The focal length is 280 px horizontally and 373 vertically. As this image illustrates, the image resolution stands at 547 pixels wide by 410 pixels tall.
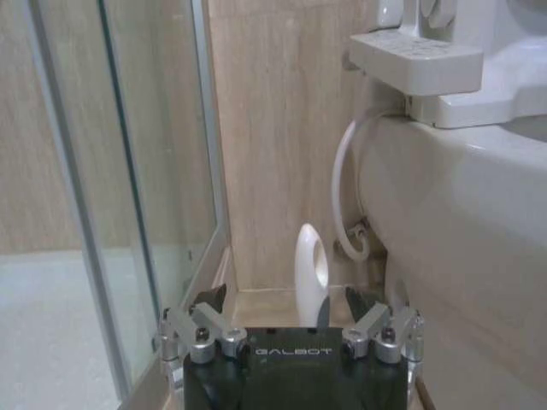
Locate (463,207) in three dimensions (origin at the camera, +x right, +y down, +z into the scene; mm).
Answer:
(226, 0, 325)

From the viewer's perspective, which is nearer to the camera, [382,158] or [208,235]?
[382,158]

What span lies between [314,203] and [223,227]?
23.7 centimetres

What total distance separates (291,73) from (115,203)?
44.1cm

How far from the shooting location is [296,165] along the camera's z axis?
2.331ft

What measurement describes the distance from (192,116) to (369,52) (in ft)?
1.295

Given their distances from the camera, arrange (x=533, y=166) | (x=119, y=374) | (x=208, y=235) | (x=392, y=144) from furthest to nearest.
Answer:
(x=208, y=235) > (x=392, y=144) > (x=119, y=374) > (x=533, y=166)

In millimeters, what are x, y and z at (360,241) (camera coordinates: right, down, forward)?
(227, 65, 728)

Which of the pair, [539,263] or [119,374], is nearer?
[539,263]

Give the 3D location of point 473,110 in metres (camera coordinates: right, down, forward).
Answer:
(0.260, -0.096, 0.357)

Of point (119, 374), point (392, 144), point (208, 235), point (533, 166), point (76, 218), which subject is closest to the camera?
point (533, 166)

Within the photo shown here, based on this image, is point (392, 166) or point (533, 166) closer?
point (533, 166)

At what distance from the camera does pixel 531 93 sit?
36.1 cm

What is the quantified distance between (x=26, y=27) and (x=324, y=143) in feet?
1.842

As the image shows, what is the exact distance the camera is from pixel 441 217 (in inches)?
14.23

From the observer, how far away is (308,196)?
0.727m

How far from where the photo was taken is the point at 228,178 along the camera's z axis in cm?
68.8

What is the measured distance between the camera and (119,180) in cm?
37.7

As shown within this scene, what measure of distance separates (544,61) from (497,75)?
66mm

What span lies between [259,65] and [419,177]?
0.408 meters

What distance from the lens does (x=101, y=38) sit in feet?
1.124

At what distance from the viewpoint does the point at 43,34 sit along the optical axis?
26.6 centimetres

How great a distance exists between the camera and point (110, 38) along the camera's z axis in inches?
14.31
